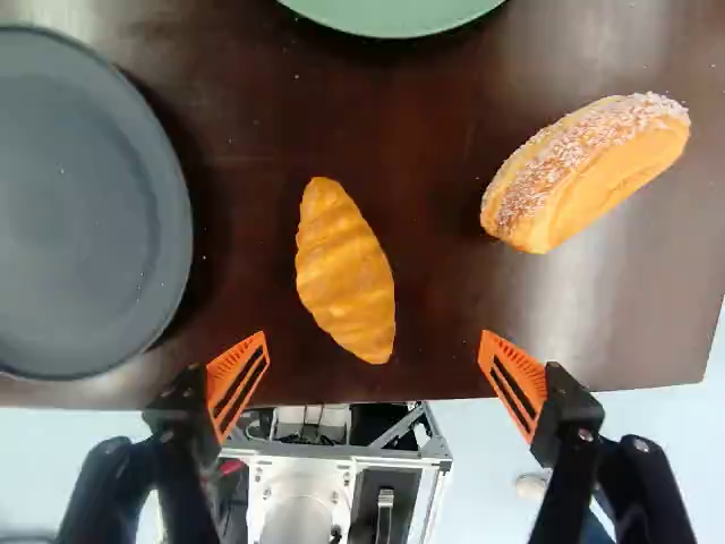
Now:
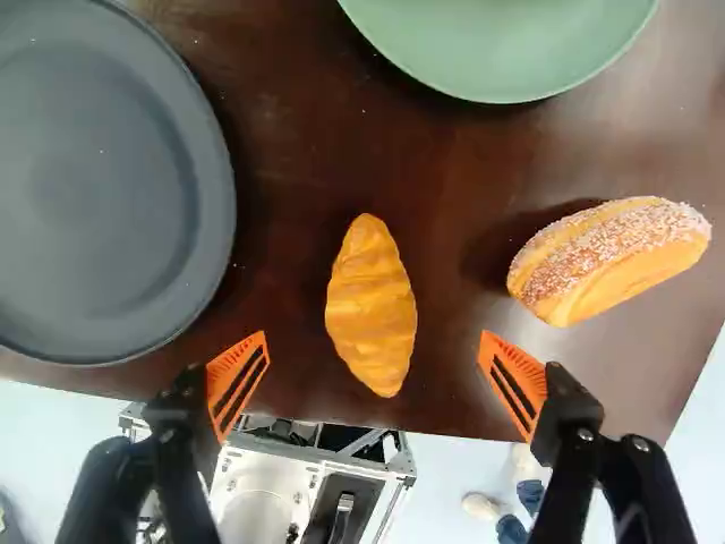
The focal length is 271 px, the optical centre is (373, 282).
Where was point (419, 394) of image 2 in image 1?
[417, 359]
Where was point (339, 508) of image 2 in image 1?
[379, 504]
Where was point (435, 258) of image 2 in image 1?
[402, 213]
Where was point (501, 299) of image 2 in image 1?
[481, 243]
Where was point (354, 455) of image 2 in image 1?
[384, 447]
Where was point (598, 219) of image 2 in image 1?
[560, 129]
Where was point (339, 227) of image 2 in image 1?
[295, 197]
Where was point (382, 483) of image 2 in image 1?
[418, 472]
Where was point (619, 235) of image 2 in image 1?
[581, 136]
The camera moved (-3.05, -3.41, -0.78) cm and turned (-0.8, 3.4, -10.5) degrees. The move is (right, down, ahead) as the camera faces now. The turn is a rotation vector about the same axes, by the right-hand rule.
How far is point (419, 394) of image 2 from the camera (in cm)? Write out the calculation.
In image 1: (417, 359)
Lens distortion: small
Corrected for the turn = (417, 359) rotated by (0.8, -3.4, 10.5) degrees = (386, 360)
Disparity in y = 360 - 394 = -34 px
Pixels from centre = 360 - 282 = 78 px
Depth = (focal length * move down - pixels from centre * move ahead) / disparity = (271 * (-3.41) - 78 * (-0.78)) / (-34) = (-924.11 - (-60.84)) / (-34) = -863.27 / (-34) = 25.4 cm
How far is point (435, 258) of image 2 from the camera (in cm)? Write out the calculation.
In image 1: (402, 213)
Lens distortion: small
Corrected for the turn = (402, 213) rotated by (0.8, -3.4, 10.5) degrees = (398, 214)
Disparity in y = 214 - 258 = -44 px
Pixels from centre = 214 - 282 = -68 px
Depth = (focal length * move down - pixels from centre * move ahead) / disparity = (271 * (-3.41) - (-68) * (-0.78)) / (-44) = (-924.11 - 53.04) / (-44) = -977.15 / (-44) = 22.2 cm
